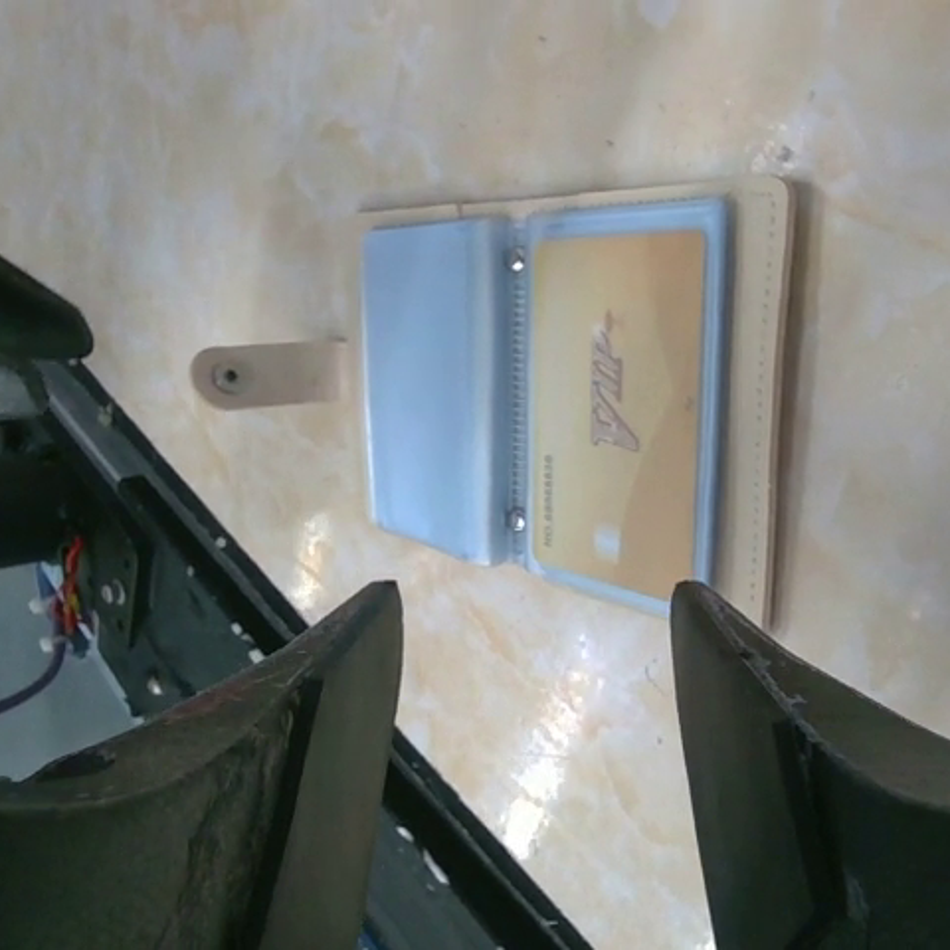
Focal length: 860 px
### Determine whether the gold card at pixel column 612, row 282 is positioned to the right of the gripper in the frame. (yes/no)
Yes

